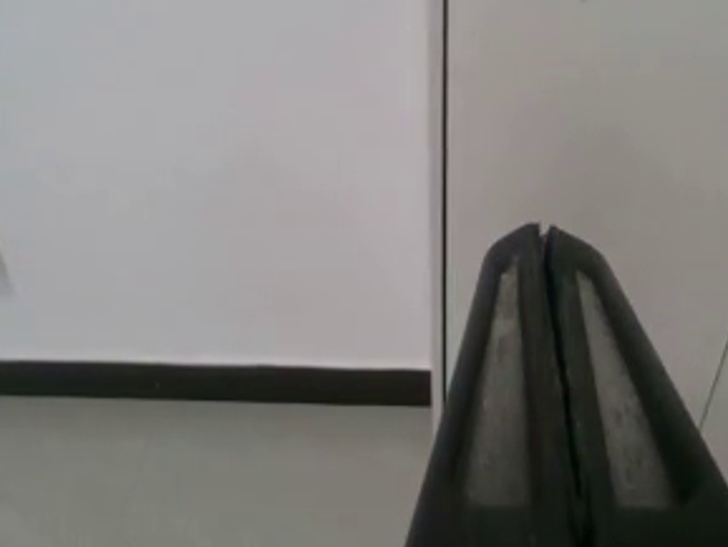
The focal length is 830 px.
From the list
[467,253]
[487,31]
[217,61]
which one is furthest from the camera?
[217,61]

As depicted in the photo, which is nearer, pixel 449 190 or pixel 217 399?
pixel 449 190

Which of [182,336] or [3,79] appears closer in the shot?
[3,79]

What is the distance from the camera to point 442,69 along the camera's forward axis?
22.36 inches

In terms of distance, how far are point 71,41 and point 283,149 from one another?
0.251 meters

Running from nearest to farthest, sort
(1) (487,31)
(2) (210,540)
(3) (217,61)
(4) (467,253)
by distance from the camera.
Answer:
(1) (487,31), (4) (467,253), (3) (217,61), (2) (210,540)

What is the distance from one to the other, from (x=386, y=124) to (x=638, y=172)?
0.407 metres

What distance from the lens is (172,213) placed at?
1.085 m

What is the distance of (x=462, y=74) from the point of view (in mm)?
572

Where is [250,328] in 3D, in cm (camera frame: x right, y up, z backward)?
(-16.0, -8.0, -121.6)

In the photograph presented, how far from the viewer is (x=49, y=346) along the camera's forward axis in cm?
127.5

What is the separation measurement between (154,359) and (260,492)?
0.259 m

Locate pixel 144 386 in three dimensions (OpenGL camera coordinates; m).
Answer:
(-0.329, -0.173, -1.301)

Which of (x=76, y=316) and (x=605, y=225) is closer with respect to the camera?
(x=605, y=225)

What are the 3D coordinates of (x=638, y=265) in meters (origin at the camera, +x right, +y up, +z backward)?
(0.236, 0.007, -0.684)

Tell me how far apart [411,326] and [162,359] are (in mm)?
382

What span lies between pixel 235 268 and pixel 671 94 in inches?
27.54

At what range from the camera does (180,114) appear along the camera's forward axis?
38.87 inches

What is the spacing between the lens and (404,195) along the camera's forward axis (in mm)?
1033

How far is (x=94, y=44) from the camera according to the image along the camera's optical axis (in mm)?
940

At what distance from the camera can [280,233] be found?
1092 millimetres

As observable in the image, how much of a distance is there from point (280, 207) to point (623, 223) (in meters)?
0.520

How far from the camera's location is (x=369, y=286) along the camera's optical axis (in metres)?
1.144
